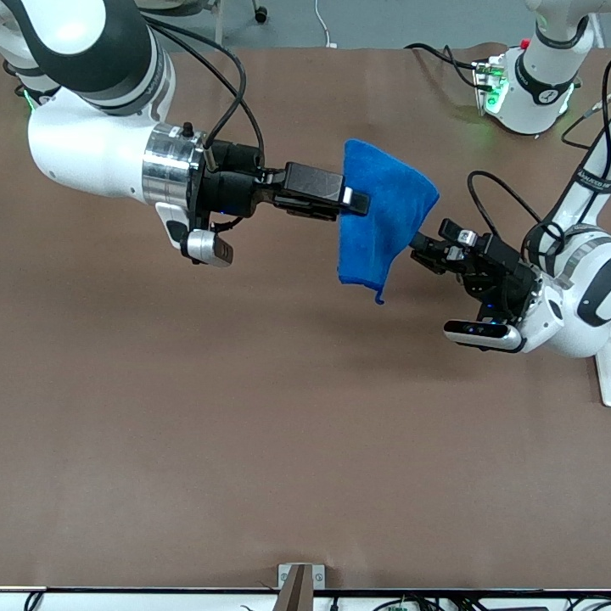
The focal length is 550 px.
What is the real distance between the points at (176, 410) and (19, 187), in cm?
64.4
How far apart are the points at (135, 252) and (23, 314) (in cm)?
26.2
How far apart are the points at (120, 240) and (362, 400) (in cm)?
62.7
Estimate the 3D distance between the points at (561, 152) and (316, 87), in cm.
58.8
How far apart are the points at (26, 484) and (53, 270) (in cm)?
43.8
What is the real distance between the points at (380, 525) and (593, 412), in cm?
46.3
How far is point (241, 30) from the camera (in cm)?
250.5
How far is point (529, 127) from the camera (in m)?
1.262
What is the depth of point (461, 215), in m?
1.211
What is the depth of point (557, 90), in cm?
116.5
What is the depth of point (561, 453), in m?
1.033
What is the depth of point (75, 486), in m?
1.032
